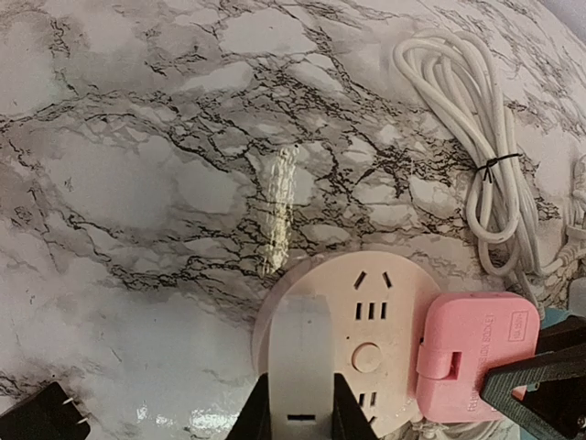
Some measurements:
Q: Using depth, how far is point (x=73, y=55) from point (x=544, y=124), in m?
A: approx 0.388 metres
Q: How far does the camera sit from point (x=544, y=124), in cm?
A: It's 22.5 centimetres away.
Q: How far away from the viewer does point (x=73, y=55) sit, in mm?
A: It's about 135 millimetres away.
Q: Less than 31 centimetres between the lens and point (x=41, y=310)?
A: Yes
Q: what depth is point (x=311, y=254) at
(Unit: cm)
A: Depth: 16.0 centimetres.
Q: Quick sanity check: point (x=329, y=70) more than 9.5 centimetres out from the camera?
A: Yes
